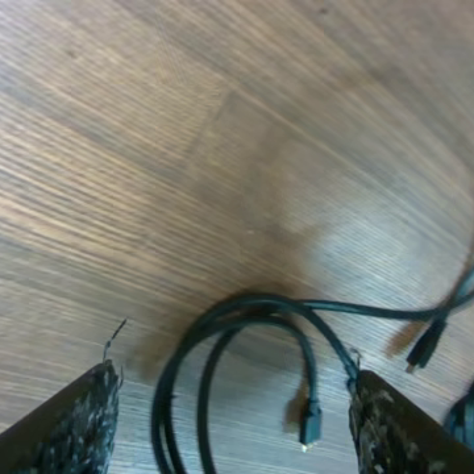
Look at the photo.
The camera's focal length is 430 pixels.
[request] How far in the gripper's pointing direction does the plug near [425, 346] lie beyond the fingertips? Give it in centimetres.
[reply] 16.9 centimetres
[request] Quick one: is the plug near [425, 346] leftward of the tool tip? Return a boolean.
[reply] false
